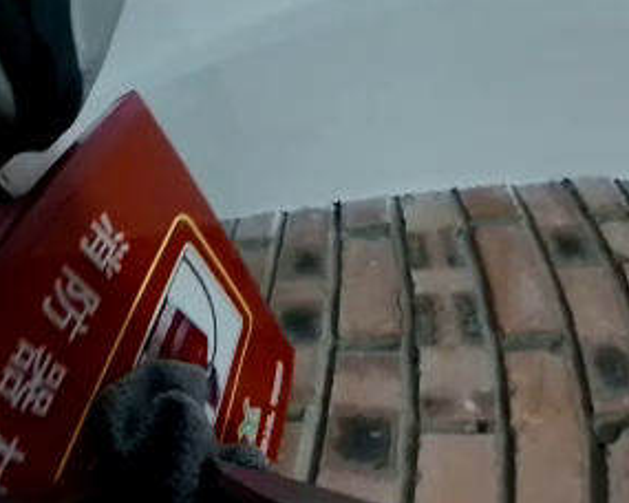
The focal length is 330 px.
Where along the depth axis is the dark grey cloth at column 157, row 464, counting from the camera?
0.082 m.
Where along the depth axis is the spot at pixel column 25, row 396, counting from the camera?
0.050 m.
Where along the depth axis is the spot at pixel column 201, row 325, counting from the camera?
0.128 m.
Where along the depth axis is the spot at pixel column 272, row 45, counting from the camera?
0.297 m.
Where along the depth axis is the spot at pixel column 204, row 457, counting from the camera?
0.090 m.
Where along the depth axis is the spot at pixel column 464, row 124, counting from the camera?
0.325 m.
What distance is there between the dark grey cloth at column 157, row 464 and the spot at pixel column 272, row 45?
0.336 m.
